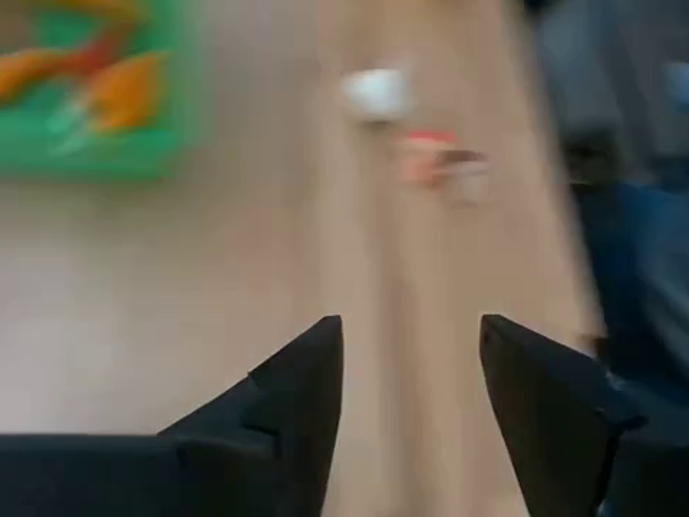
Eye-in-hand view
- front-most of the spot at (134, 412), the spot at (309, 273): The spot at (134, 412).
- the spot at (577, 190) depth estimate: 37.6 cm.
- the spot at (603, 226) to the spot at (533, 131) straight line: 10.3 cm.
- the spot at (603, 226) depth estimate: 36.2 cm.
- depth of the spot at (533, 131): 40.0 cm.
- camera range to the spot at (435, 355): 28.0 cm.
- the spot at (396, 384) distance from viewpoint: 26.3 cm.
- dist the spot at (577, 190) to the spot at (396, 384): 23.7 cm.
